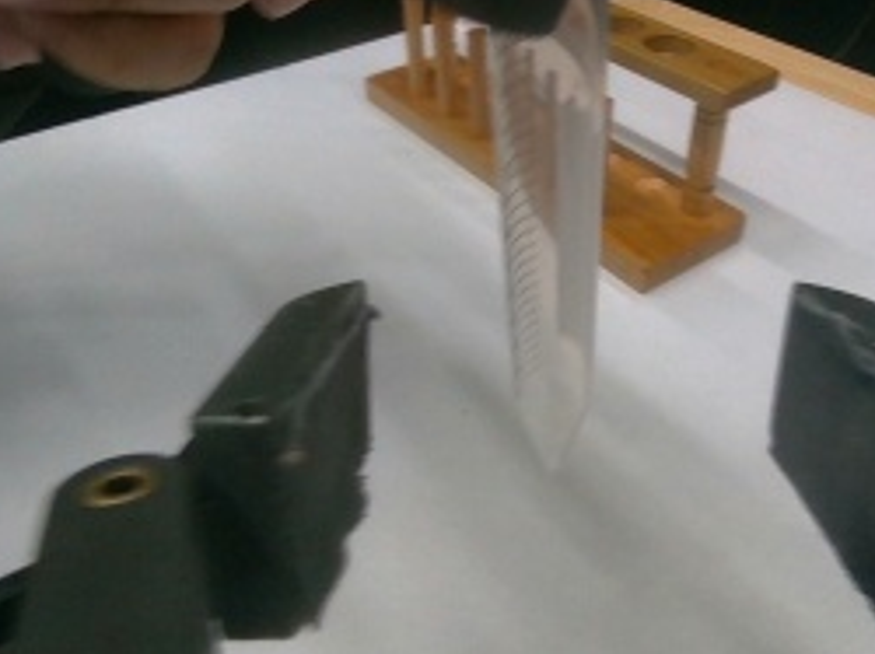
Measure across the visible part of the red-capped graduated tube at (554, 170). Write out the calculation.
Physical size ≈ 1.7 cm
Endpoints: (497, 166), (602, 175)
Apparent size = √((602 − 497)² + (175 − 166)²) = 105 px
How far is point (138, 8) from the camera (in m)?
0.154
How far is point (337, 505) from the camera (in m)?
0.085
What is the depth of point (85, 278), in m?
0.346
